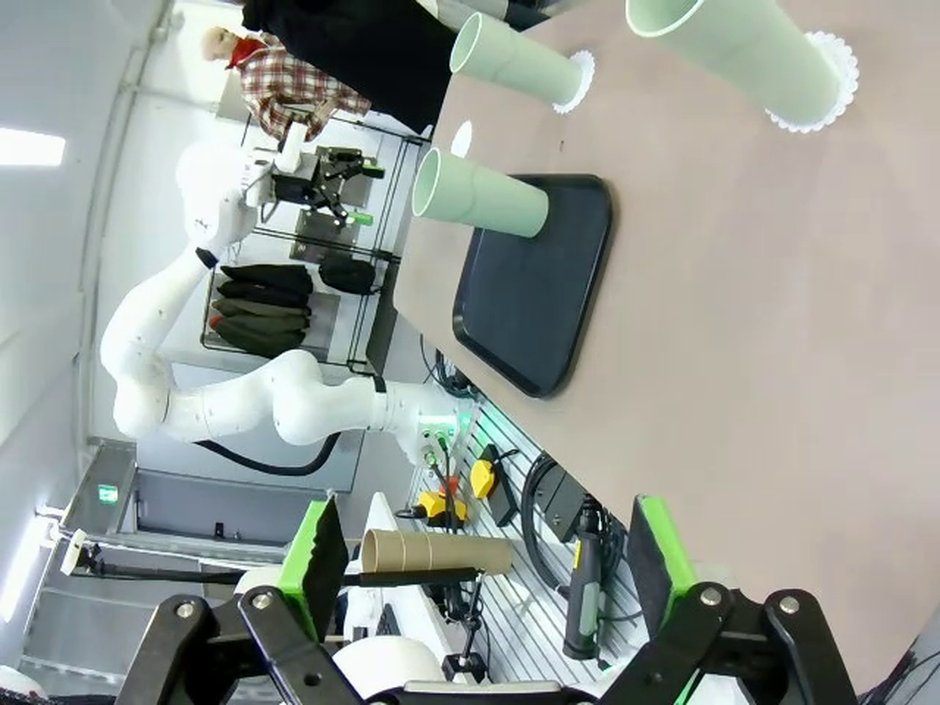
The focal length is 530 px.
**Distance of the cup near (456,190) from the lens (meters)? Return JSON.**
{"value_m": 0.588}

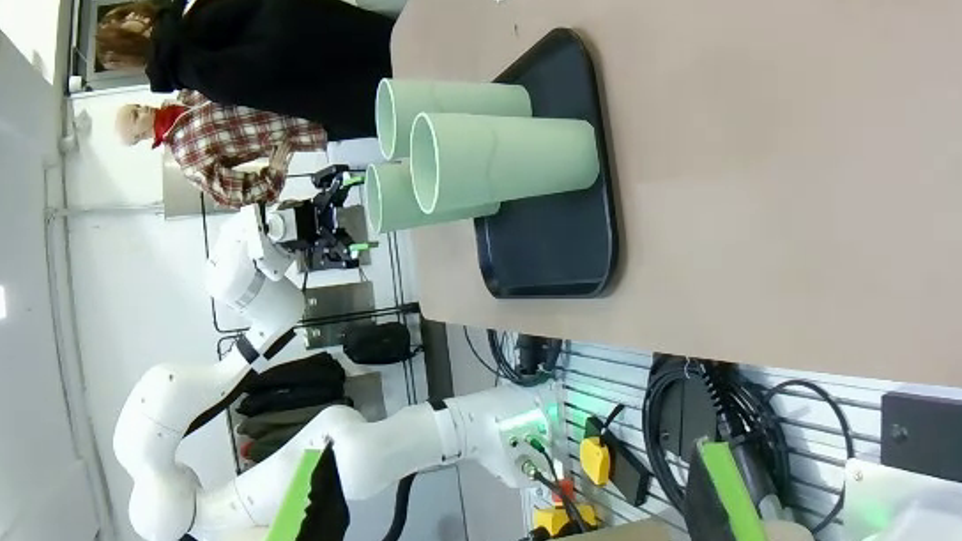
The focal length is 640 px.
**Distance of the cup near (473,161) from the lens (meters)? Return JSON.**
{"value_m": 0.514}

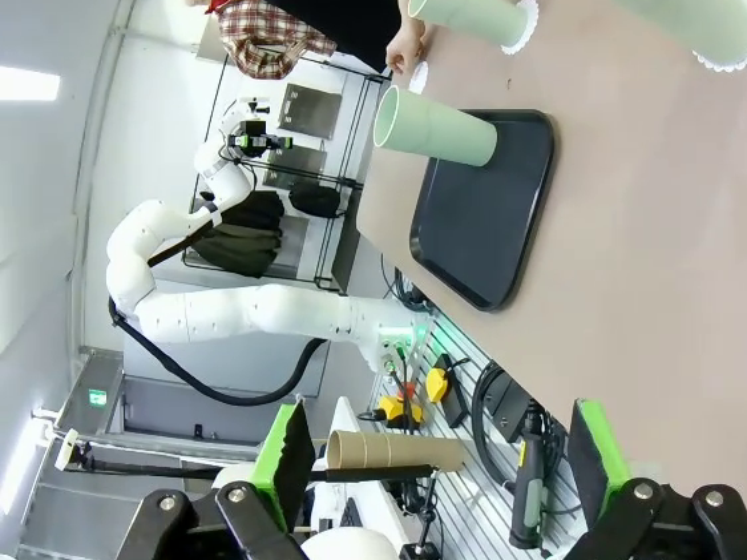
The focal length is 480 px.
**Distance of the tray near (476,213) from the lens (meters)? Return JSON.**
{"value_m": 0.682}

